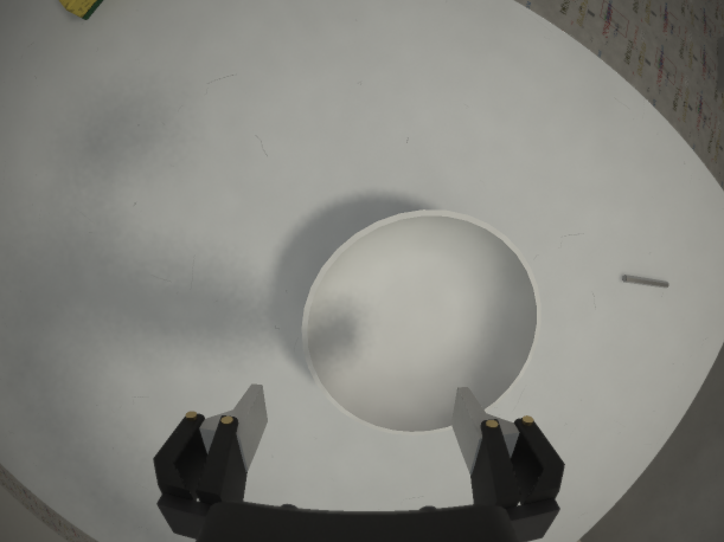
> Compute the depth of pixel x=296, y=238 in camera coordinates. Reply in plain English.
The image puts pixel x=296, y=238 at a depth of 20.2 centimeters.
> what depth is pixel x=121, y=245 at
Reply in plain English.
The camera sees pixel x=121, y=245 at a depth of 20.2 centimeters.
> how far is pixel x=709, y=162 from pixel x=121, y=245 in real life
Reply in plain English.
Going straight from pixel x=121, y=245 to pixel x=709, y=162 covers 227.1 centimeters.
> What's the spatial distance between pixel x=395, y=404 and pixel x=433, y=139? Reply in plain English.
Measured point to point, pixel x=395, y=404 and pixel x=433, y=139 are 16.7 centimeters apart.
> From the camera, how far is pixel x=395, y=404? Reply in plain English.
The z-distance from the camera to pixel x=395, y=404 is 20.3 centimeters.
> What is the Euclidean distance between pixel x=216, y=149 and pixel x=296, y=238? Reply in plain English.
A straight line from pixel x=216, y=149 to pixel x=296, y=238 would be 7.8 centimeters long.
